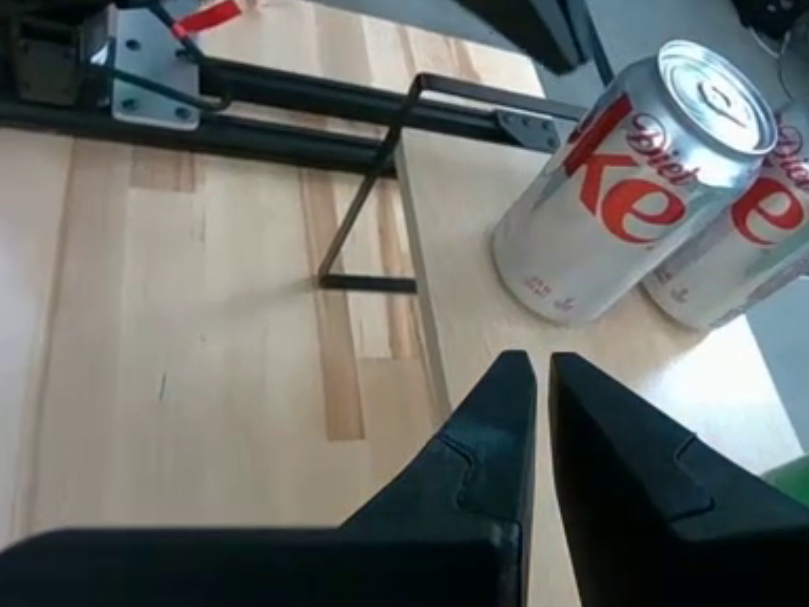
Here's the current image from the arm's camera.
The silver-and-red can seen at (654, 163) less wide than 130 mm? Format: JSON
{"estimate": true}
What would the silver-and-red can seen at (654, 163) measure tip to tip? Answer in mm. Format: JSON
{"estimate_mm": 129}
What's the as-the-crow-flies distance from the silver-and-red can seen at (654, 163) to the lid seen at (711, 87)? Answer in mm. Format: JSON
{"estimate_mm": 38}
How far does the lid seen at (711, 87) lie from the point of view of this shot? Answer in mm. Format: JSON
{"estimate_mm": 250}
